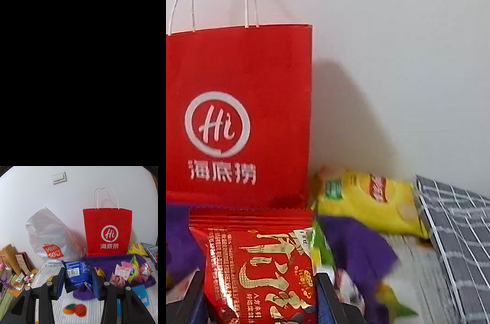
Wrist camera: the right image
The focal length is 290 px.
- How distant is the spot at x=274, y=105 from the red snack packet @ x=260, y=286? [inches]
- About 9.8 inches apart.
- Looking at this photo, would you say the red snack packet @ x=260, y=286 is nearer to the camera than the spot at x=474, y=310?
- yes
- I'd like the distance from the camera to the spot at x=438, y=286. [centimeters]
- Its depth is about 33.2 centimeters.
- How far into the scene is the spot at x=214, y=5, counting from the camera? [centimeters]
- Its depth is about 36.6 centimeters.
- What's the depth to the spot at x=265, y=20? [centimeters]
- About 38.8 centimeters from the camera.
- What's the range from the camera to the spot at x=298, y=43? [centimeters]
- 28.1 centimeters, roughly.
